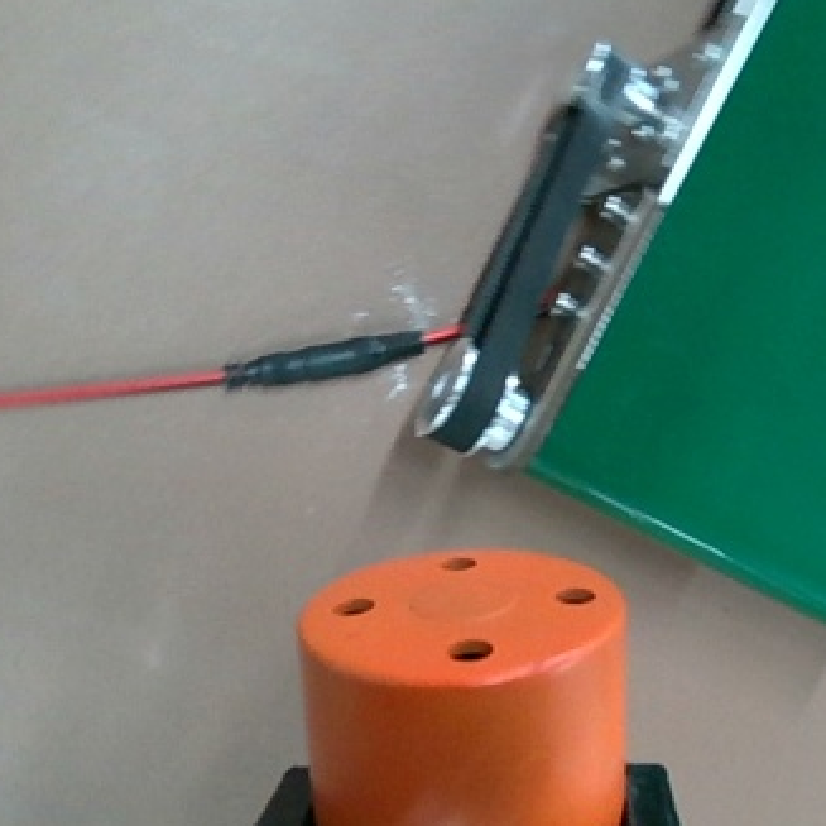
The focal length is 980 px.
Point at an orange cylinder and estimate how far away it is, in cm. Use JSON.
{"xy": [460, 670], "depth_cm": 11.8}
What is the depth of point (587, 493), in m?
0.26
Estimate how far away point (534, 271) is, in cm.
25.8
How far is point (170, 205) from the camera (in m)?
0.28
